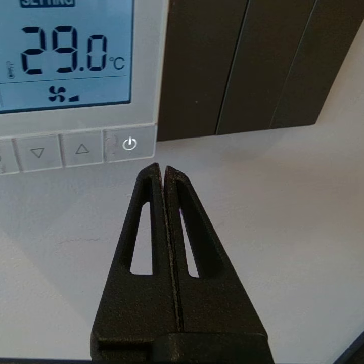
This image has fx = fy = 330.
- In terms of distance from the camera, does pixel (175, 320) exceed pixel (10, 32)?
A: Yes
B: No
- B
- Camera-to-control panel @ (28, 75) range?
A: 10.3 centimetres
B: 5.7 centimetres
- A
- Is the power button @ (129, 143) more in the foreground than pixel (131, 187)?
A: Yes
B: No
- A
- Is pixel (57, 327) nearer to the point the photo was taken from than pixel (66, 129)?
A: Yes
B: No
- B
